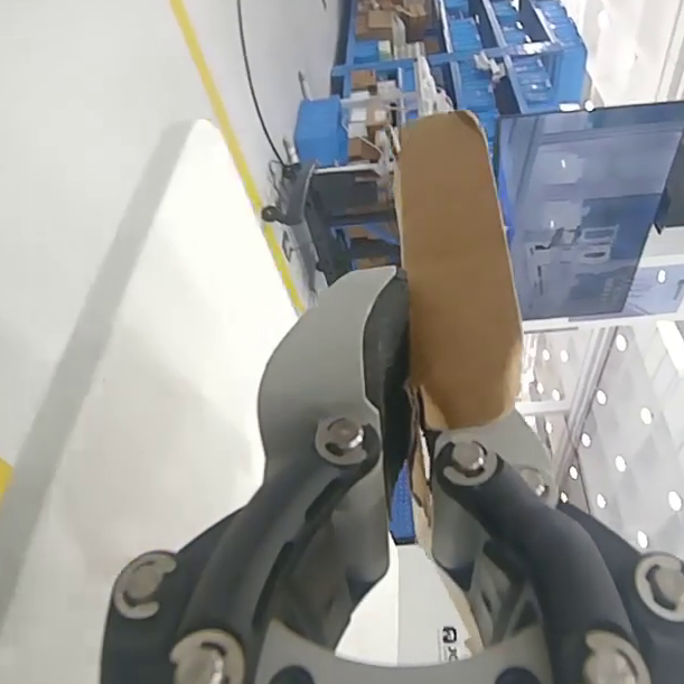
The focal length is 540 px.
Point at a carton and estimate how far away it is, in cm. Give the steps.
Pixel: (455, 274)
Endpoints: (406, 274), (511, 266)
Size in the image = √((511 − 406)² + (274 − 266)²) = 105 px
Physical size ≈ 2.5 cm
Depth = focal length × physical size / size in the image = 540 × 2.5 / 105 = 12.9 cm
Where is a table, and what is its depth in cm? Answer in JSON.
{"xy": [153, 298], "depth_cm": 21.0}
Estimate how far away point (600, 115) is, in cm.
220.1
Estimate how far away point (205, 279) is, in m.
0.254
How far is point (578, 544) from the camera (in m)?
0.076
